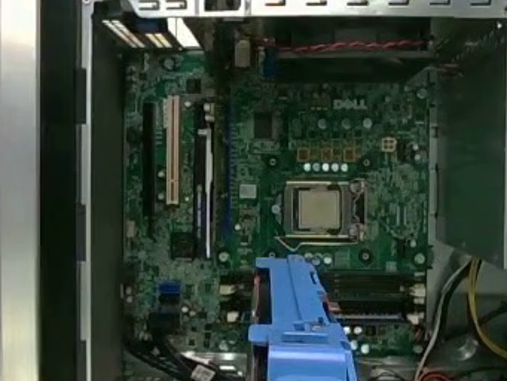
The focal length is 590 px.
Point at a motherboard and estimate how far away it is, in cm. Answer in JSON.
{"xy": [252, 162], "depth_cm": 47.8}
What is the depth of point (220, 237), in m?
0.472
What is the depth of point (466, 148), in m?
0.406
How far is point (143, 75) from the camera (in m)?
0.479
